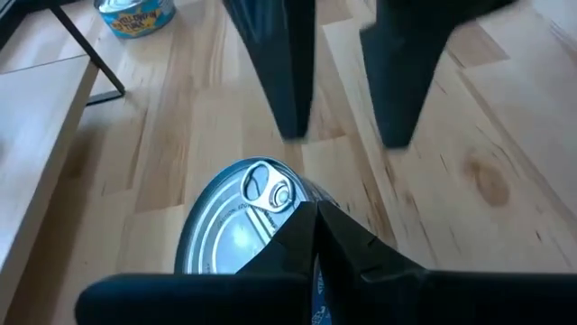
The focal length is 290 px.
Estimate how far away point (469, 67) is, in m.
0.232
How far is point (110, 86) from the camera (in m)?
0.291
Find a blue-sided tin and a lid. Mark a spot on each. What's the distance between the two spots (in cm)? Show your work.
Blue-sided tin: at (132, 17), depth ~ 32.4 cm
Lid: at (249, 199), depth ~ 13.3 cm
Offset across the image ~ 24.0 cm
Depth offset = 32.4 - 13.3 = 19.1 cm
Distance = sqrt(offset across the image**2 + depth offset**2) = sqrt(24.0**2 + 19.1**2) = 30.7 cm
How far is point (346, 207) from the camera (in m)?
0.184
